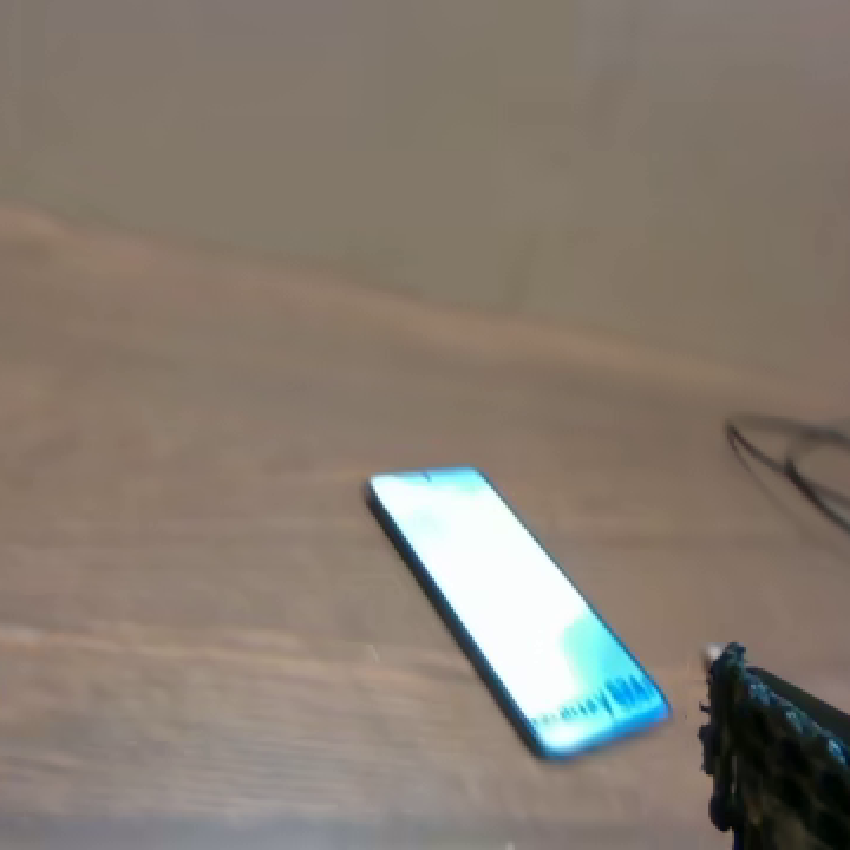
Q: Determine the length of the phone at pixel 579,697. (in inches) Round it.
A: 6 inches
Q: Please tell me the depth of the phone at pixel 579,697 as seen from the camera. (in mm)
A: 315 millimeters
